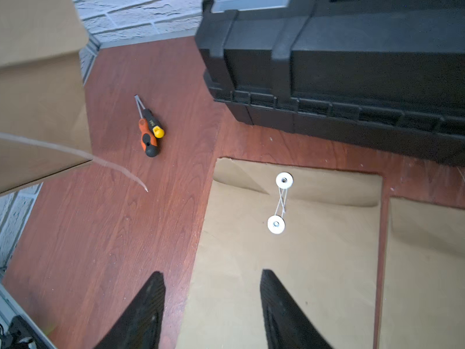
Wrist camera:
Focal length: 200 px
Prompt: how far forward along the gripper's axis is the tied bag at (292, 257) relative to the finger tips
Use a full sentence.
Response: The axial distance from the jaws to the tied bag at (292, 257) is 0.131 m.

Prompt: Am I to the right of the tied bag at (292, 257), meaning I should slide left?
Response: nope

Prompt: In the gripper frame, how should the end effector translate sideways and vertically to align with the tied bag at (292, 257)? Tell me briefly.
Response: Shift 0.107 m right and 0.132 m down.

